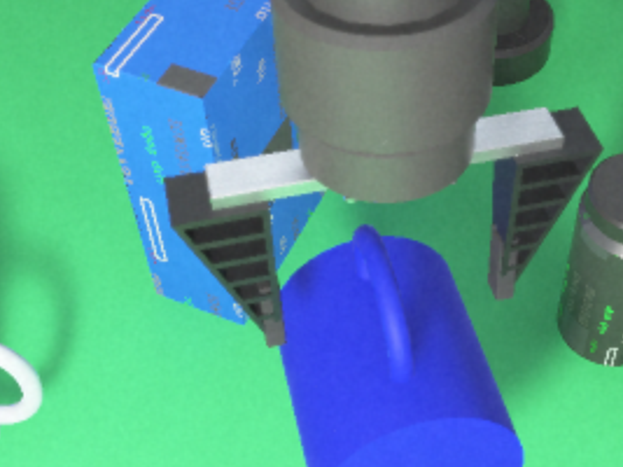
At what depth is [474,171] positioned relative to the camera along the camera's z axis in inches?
28.44

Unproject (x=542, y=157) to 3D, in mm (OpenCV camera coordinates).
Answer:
(82, -27, 379)

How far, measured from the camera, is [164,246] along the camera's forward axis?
2.058 feet

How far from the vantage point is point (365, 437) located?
411 millimetres

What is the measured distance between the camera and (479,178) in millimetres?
718

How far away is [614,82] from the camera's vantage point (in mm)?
768

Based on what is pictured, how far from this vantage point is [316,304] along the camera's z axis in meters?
0.464

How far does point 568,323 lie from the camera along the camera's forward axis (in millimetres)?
615

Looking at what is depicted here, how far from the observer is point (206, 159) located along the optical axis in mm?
545

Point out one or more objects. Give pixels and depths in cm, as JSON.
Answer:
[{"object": "mug", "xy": [400, 409], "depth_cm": 41.2}]
